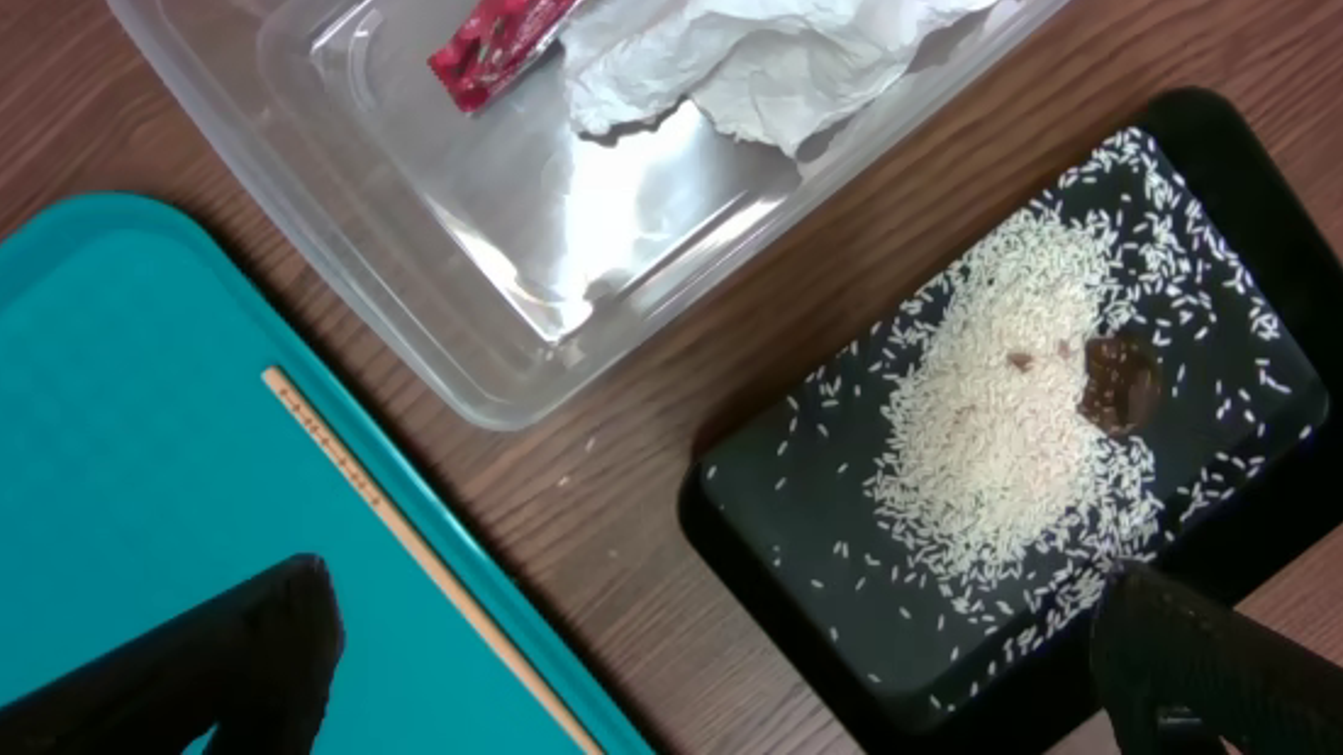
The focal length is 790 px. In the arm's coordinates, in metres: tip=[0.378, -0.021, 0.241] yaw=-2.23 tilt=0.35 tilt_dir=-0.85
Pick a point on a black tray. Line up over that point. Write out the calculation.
Black tray: at (1329, 473)
Going straight down, the gripper lands at: (674, 344)
Error right in the image ≈ 0.287 m
Error up in the image ≈ -0.056 m
Image right, in the arm's axes = (cos(yaw), sin(yaw)) = (cos(-2.23), sin(-2.23)) = (-0.612, -0.790)
Image up, in the arm's axes = (-sin(yaw), cos(yaw)) = (0.790, -0.612)
Move = error right · image right + error up · image up = 0.287 · (-0.612, -0.790) + (-0.056) · (0.790, -0.612) = (-0.220, -0.192) m
New position = tip + move = (0.378, -0.021) + (-0.220, -0.192) = (0.158, -0.213) m
Distance to move = √((-0.220)² + (-0.192)²) = 0.292 m
Lined up before moving (within 0.02 m)? 0.292 ≥ 0.02, so no
